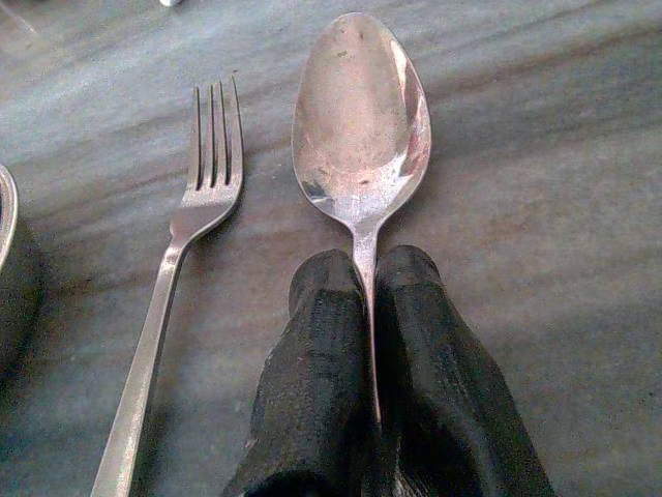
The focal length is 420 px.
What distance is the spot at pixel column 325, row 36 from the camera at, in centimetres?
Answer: Roughly 12.7 cm.
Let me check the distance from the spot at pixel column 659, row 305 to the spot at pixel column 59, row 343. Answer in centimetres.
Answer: Just about 15.6 cm.
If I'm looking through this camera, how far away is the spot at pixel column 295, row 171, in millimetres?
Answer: About 130 mm.
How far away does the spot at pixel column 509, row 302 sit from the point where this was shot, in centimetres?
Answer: I'd estimate 9.2 cm.
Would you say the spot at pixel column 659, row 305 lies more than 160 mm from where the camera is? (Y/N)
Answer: N
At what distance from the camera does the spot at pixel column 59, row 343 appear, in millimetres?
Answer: 128 mm from the camera.
